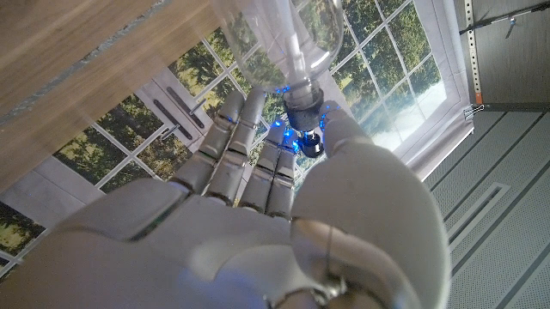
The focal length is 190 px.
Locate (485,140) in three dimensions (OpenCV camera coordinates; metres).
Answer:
(1.591, -0.150, 1.473)

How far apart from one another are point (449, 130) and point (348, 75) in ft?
1.766

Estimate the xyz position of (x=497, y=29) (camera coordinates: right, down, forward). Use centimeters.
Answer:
(150.2, -83.8, 132.2)

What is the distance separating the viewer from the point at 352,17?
0.593m

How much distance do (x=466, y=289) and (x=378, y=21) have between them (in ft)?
4.142

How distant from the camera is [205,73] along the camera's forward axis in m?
0.509

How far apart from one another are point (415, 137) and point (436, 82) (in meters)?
0.202

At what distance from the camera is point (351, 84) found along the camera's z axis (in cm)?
64.1

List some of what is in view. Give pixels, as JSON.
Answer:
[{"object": "bottle", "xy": [279, 35]}]

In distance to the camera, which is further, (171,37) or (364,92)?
(364,92)

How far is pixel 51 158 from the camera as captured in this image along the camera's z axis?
44.9cm

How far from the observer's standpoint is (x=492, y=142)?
1.433 metres

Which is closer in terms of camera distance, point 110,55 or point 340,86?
point 110,55

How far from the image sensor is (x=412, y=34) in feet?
2.170

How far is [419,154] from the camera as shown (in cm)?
79.4

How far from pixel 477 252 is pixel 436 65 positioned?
99.8 cm

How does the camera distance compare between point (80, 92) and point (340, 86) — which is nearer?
point (80, 92)

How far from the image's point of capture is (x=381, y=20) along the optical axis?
2.035 feet
